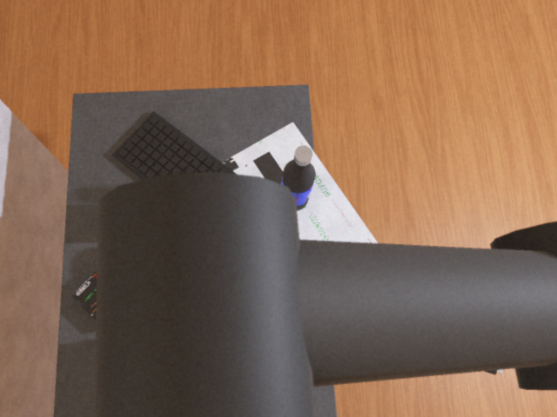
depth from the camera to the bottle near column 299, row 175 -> 92.1 centimeters
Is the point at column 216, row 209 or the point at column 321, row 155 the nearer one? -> The point at column 216, row 209
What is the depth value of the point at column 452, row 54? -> 196.0 centimeters
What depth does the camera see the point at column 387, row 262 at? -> 30.1 centimeters
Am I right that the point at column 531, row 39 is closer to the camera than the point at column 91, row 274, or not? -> No
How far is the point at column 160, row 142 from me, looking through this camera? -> 110.1 centimeters
